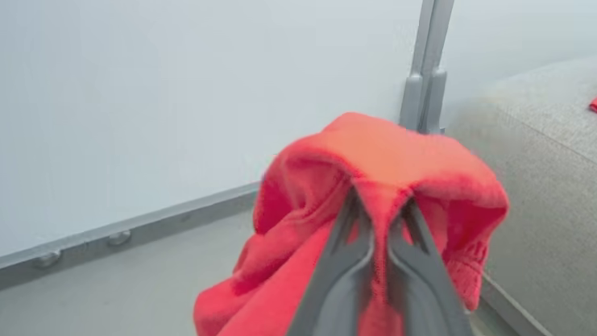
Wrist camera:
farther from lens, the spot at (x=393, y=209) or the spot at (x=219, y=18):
The spot at (x=219, y=18).
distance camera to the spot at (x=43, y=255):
616mm.
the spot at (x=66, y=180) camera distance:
572mm.
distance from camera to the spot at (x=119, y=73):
526mm.
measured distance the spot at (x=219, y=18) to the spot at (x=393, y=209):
511mm.
